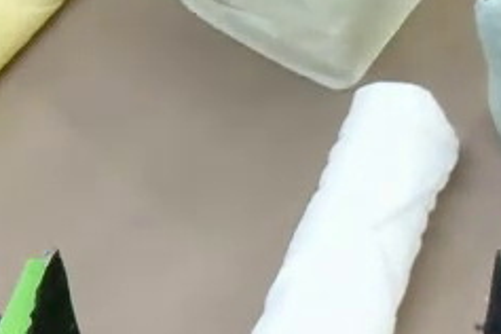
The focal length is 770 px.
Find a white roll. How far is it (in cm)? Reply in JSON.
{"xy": [322, 332], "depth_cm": 46.2}
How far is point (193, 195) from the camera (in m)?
0.63
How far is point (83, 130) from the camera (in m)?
0.70
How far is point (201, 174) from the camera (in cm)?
63.8
